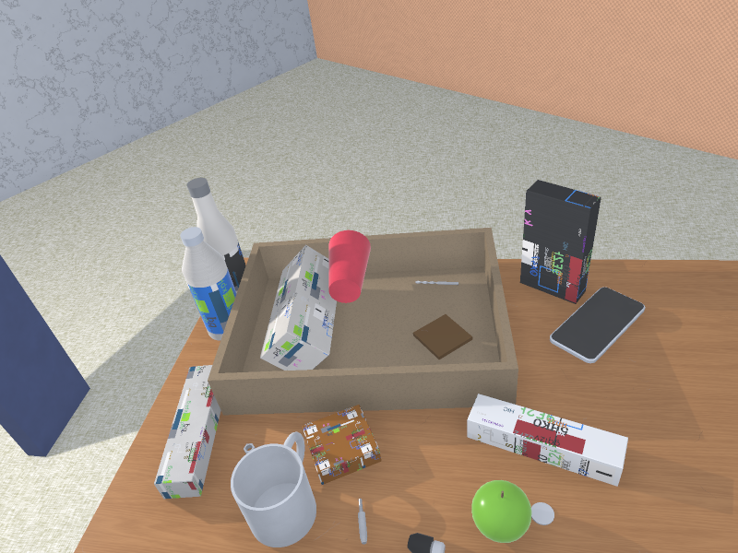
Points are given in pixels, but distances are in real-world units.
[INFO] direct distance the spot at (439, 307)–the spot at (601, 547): 409 millimetres.
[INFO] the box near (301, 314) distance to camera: 806 millimetres.
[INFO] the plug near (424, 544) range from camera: 611 millimetres.
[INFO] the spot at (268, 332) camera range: 834 millimetres.
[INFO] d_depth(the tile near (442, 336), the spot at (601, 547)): 246 millimetres.
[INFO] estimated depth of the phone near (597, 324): 837 millimetres.
